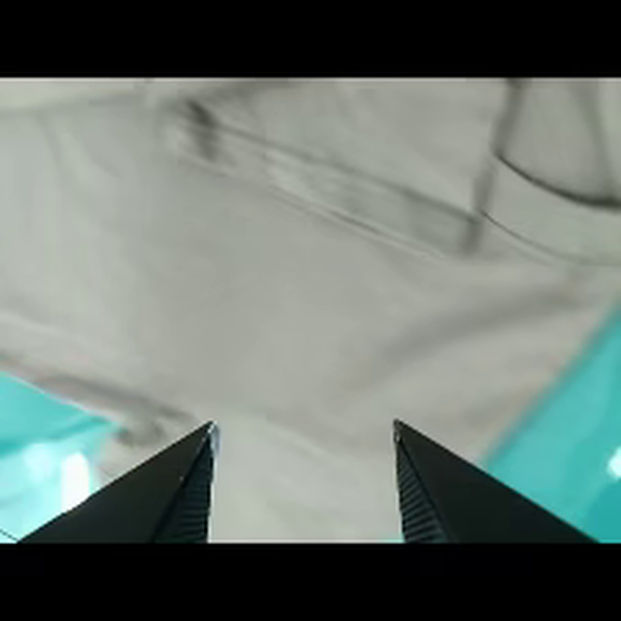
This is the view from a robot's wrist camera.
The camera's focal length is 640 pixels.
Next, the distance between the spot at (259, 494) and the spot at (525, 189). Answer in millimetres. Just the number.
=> 242
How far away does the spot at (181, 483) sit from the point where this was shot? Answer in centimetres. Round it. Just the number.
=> 13
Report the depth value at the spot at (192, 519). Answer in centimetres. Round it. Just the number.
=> 14
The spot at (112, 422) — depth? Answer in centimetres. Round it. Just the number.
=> 46
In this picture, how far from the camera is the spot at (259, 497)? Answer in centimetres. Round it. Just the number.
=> 41
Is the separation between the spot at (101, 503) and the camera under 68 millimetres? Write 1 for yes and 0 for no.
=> 0
